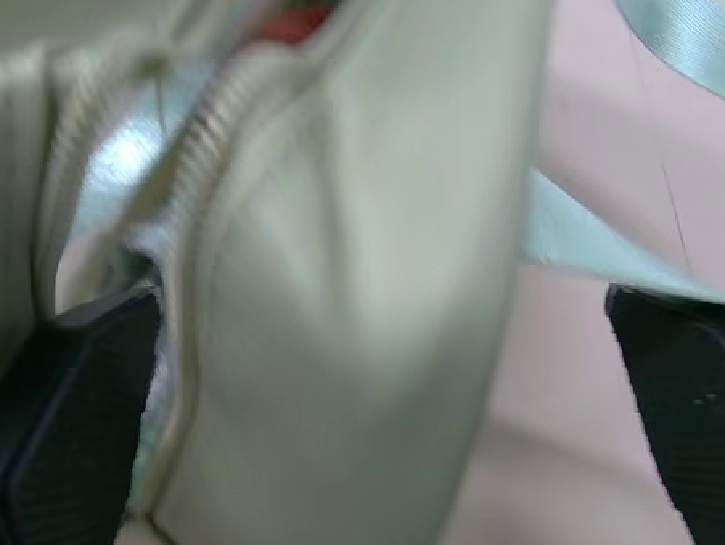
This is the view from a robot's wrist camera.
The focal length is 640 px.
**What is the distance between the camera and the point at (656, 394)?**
around 3.3 inches

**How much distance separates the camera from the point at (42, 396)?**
around 2.4 inches

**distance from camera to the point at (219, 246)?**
around 3.0 inches

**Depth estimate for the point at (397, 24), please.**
around 3.6 inches

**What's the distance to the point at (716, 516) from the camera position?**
around 2.9 inches

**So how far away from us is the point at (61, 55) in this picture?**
around 2.6 inches

